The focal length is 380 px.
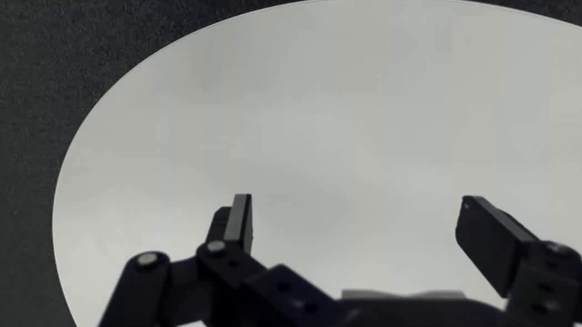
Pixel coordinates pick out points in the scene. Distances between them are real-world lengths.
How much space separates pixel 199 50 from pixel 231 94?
0.211 feet

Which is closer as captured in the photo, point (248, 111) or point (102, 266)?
point (248, 111)

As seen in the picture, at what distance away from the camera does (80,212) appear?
653 millimetres

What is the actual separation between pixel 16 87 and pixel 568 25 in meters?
2.04

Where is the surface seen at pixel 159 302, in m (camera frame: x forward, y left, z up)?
(0.091, 0.032, -0.034)

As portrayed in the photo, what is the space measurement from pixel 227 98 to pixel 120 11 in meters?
1.23

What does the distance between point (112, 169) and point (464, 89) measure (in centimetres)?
49.9

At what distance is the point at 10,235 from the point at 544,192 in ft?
8.80

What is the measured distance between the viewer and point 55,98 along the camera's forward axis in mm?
1667

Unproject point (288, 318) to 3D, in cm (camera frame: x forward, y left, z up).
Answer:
(8.1, 0.1, -3.3)

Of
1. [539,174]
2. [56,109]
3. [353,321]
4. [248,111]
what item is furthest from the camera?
[56,109]

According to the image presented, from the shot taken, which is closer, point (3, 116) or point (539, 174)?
point (539, 174)

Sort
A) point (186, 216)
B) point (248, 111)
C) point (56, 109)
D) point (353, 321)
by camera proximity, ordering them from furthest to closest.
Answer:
point (56, 109)
point (186, 216)
point (248, 111)
point (353, 321)

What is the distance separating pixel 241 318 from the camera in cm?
9.9

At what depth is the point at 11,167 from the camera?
194.6cm

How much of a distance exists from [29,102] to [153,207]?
5.069 feet

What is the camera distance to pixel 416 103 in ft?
1.32

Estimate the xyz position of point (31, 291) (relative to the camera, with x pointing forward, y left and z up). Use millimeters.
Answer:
(2412, 1683, -834)

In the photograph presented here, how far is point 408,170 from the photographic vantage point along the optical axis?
0.44 m

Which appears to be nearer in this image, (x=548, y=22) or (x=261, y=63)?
(x=548, y=22)

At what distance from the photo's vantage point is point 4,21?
5.193ft

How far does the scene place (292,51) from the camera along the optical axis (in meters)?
0.42

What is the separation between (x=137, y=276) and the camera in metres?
0.10
